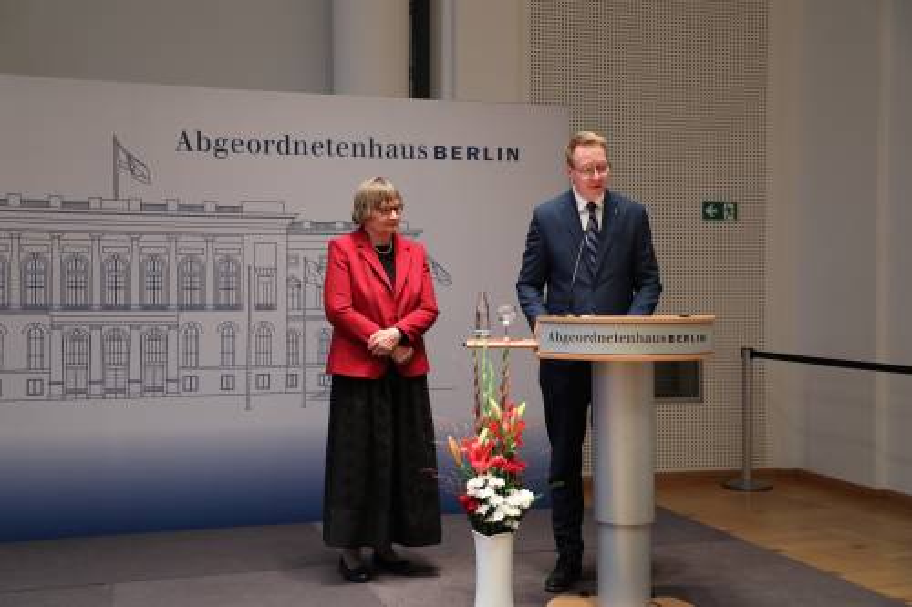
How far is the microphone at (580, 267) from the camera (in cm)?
375.7
